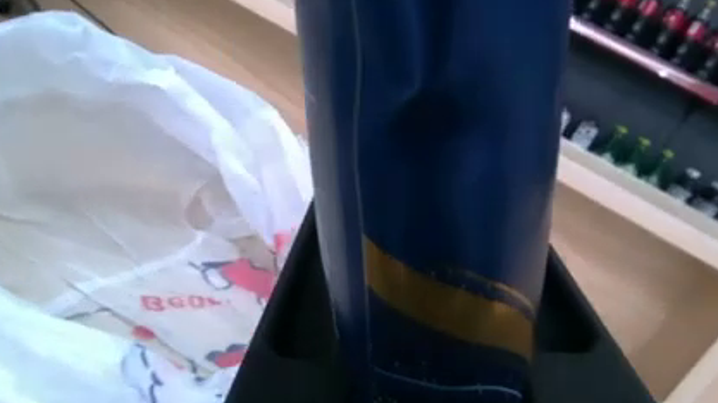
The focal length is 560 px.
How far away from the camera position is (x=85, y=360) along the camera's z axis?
0.858 ft

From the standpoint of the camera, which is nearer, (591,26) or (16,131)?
(16,131)

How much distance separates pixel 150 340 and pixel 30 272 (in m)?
0.082

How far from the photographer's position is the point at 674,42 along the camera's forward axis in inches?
82.91

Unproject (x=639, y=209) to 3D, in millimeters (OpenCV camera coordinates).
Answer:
(221, 7, 438)

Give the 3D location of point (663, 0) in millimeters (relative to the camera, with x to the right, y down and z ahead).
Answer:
(1164, -767, 2123)

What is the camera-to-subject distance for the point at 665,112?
1873mm

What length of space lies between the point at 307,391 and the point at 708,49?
246.7 centimetres

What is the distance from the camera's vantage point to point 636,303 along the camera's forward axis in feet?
1.791

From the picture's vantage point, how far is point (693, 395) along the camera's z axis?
44.6 centimetres

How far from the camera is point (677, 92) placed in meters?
1.992

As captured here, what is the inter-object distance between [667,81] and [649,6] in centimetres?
31.6

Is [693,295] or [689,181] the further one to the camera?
[689,181]

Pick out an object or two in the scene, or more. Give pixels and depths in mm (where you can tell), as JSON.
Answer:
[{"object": "bag", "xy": [30, 243], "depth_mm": 356}, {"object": "pouch", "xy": [434, 123]}]

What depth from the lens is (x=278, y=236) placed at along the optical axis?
0.439 metres

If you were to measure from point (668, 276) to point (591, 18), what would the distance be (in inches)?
74.93

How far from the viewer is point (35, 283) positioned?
0.329 metres

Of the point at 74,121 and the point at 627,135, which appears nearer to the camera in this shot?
the point at 74,121
